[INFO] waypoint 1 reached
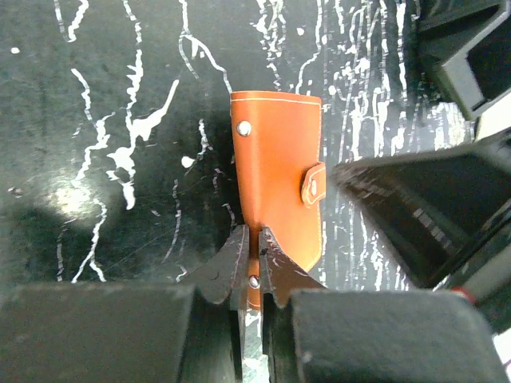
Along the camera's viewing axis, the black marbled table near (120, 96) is 132 millimeters out.
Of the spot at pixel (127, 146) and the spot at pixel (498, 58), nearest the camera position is the spot at pixel (127, 146).
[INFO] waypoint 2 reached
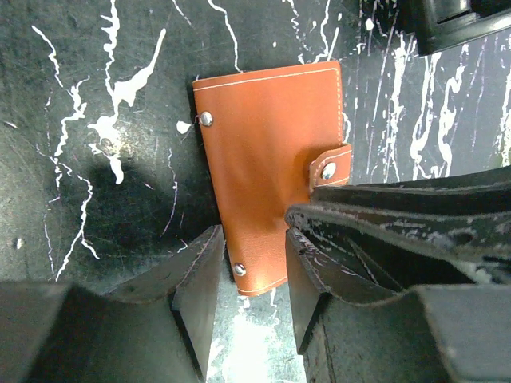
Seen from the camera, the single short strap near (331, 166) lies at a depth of 159 millimeters.
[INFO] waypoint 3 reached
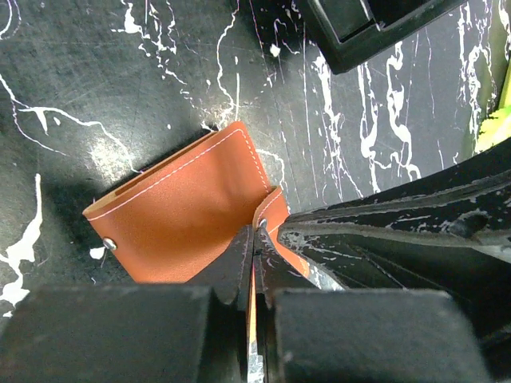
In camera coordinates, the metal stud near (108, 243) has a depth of 120 millimeters.
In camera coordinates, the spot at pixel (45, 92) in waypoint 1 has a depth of 114 millimeters.
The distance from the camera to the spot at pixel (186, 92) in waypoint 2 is 134 millimeters.
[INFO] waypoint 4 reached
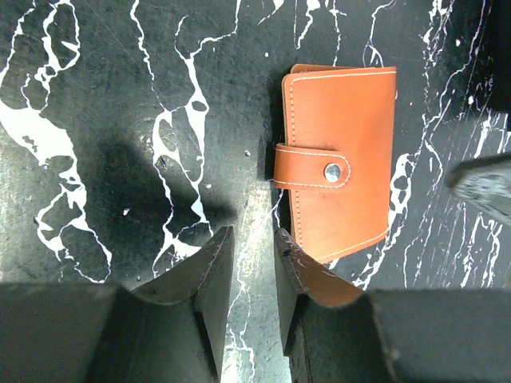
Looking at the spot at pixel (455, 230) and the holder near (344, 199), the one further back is the spot at pixel (455, 230).
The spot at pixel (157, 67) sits 129 millimeters from the camera.
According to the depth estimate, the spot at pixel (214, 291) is 76 millimeters from the camera.
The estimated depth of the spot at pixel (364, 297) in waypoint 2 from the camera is 69 millimeters.
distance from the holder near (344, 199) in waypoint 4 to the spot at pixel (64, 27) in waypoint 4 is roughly 149 millimeters
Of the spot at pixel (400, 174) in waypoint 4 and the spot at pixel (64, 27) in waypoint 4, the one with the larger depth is the spot at pixel (400, 174) in waypoint 4.
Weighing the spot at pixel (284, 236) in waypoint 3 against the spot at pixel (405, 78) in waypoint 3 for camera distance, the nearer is the spot at pixel (284, 236) in waypoint 3.
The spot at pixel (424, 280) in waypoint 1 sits 133 millimeters from the camera.
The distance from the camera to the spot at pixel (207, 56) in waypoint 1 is 160 millimeters.
